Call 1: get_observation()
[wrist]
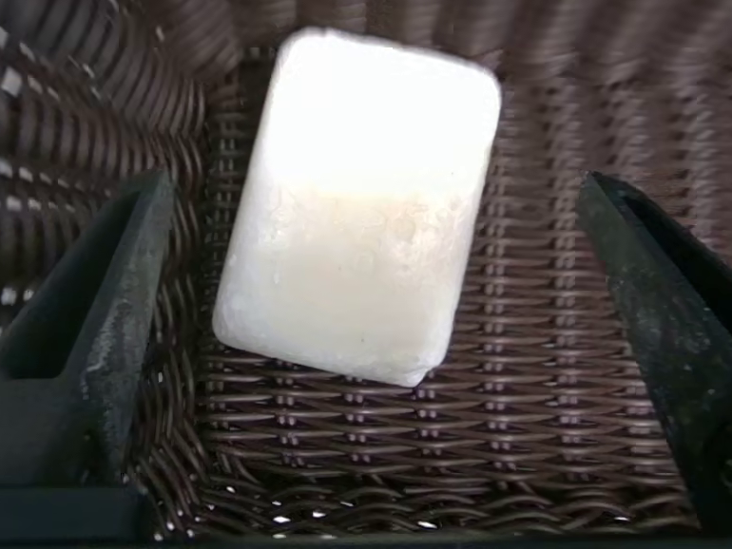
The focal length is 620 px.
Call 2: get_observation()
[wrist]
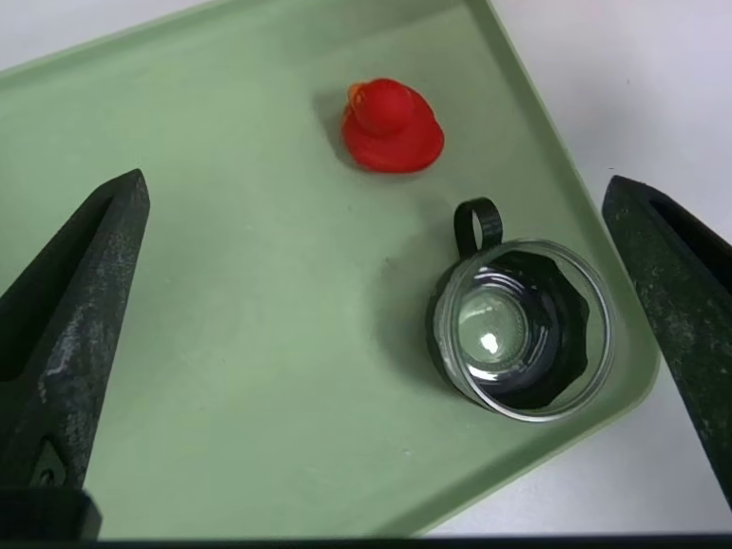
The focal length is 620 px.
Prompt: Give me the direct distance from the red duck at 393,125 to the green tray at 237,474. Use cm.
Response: Estimated: 17.1 centimeters.

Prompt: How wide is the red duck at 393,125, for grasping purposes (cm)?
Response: Something like 4.8 centimeters.

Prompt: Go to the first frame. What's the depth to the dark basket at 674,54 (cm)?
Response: Its depth is about 18.1 centimeters.

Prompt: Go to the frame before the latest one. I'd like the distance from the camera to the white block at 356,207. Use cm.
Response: 15.5 centimeters or so.

